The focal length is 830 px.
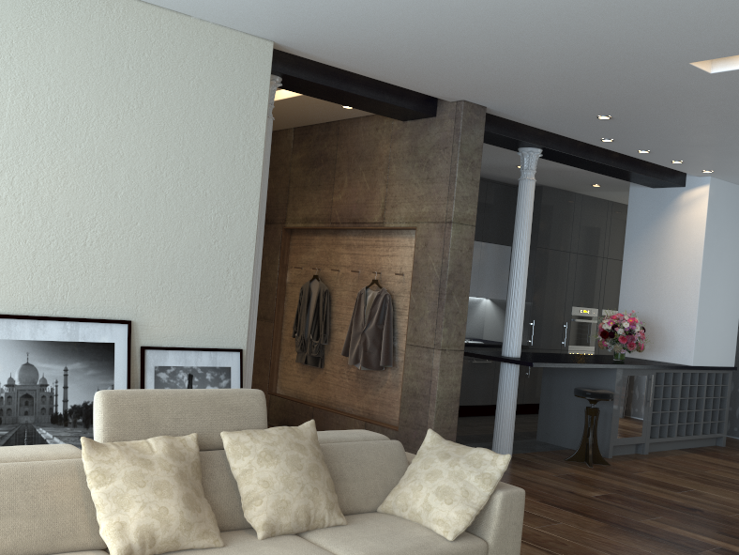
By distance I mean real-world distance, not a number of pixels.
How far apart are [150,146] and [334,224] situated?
118 inches

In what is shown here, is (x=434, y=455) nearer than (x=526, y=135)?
Yes

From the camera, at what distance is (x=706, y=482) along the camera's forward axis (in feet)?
24.5

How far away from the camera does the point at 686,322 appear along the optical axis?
914cm

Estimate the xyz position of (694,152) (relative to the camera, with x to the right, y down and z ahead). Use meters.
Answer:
(3.04, -1.17, 7.86)

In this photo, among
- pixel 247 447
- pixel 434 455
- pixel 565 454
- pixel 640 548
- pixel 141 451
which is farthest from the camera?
pixel 565 454

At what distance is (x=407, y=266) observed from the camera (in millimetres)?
7090

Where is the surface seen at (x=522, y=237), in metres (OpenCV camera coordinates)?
(1.43, -0.38, 7.80)

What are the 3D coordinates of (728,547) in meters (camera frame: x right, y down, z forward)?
(2.32, 1.74, 5.36)

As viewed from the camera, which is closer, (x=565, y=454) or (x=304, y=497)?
(x=304, y=497)

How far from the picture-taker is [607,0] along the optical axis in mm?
4223

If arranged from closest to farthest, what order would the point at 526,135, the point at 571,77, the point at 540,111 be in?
the point at 571,77 < the point at 540,111 < the point at 526,135

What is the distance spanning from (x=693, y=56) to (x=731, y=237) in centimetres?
502

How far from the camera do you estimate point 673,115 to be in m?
6.51

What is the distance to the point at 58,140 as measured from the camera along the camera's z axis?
459cm

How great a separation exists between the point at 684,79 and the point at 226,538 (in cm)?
413

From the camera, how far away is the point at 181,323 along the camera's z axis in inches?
201

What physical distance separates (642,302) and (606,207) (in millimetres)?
2502

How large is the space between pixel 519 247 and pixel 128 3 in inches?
169

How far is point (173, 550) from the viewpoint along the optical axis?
10.2ft

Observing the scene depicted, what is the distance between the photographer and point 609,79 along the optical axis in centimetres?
564

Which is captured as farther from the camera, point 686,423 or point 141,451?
point 686,423

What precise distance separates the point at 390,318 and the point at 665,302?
386cm
